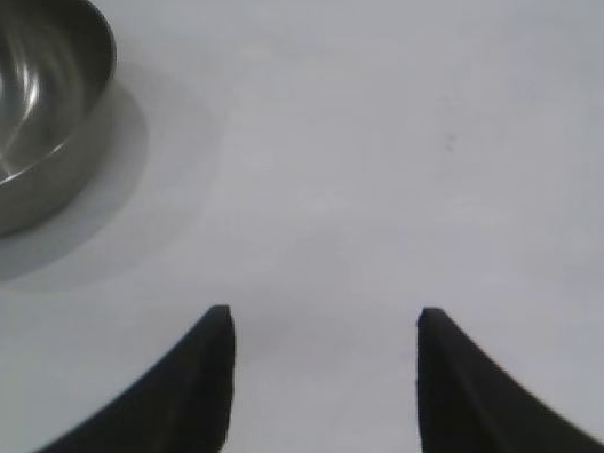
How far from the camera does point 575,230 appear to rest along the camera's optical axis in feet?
1.27

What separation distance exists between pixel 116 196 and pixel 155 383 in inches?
13.47

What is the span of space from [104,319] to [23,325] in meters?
0.05

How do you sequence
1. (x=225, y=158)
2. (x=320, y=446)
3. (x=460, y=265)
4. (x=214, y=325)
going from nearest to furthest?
(x=214, y=325), (x=320, y=446), (x=460, y=265), (x=225, y=158)

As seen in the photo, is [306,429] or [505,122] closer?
[306,429]

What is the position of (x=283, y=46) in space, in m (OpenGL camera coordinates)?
(-0.016, 0.155, -0.498)

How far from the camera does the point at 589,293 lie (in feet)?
1.19

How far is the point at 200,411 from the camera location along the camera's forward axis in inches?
3.77

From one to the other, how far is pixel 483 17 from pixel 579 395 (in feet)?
1.11

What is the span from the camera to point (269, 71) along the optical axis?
48.1cm

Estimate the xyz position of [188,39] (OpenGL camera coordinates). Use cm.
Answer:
(-9.8, 16.2, -50.5)

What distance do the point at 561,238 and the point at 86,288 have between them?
0.31m

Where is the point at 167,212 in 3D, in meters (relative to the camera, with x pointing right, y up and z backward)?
(-0.091, 0.010, -0.404)

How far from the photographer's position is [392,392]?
0.33 metres

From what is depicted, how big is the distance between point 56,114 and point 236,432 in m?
0.28

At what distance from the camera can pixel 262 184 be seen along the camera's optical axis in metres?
0.41

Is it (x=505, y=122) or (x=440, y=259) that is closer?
(x=440, y=259)

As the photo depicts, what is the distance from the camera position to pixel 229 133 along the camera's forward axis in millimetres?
443

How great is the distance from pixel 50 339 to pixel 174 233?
0.310 feet

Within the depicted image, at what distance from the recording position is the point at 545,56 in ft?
1.59

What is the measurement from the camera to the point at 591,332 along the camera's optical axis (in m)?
0.35

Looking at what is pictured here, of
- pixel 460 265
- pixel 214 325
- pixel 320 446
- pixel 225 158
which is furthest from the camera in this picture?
pixel 225 158
